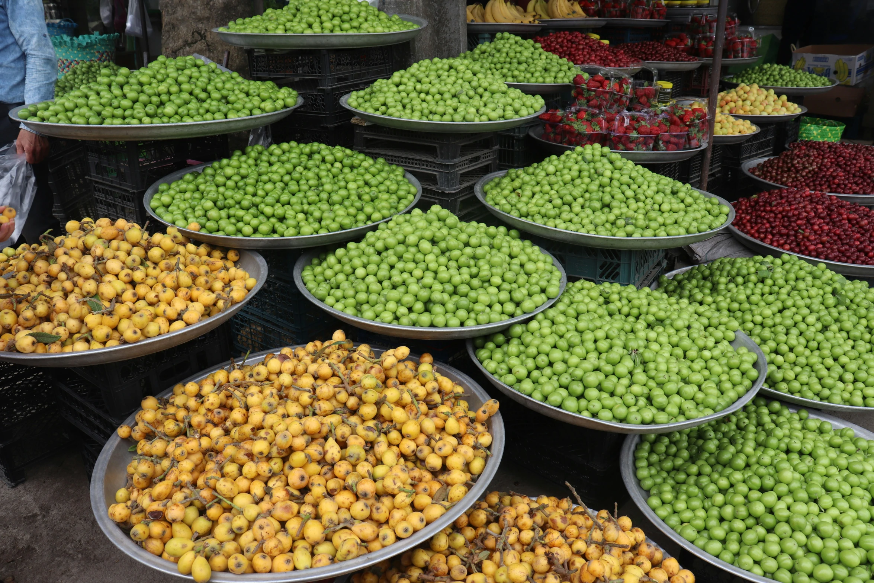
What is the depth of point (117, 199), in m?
3.586
